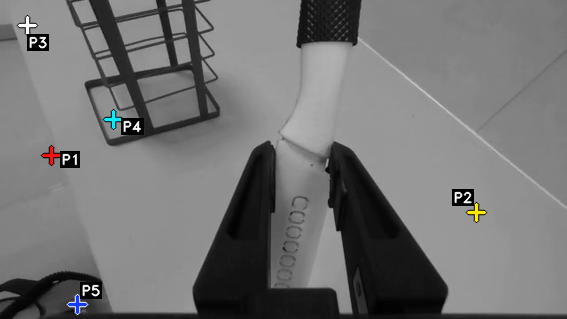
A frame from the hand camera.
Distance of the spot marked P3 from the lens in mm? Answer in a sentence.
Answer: The spot marked P3 has a depth from the camera of 454 mm.
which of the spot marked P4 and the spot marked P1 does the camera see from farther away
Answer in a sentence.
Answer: Of the spot marked P4 and the spot marked P1, the more distant from the viewpoint is the spot marked P1.
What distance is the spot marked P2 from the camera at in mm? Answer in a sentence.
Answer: Along the camera's viewing axis, the spot marked P2 is 392 mm out.
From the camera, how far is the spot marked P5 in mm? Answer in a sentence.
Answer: Relative to the camera, the spot marked P5 sits at a depth of 751 mm.
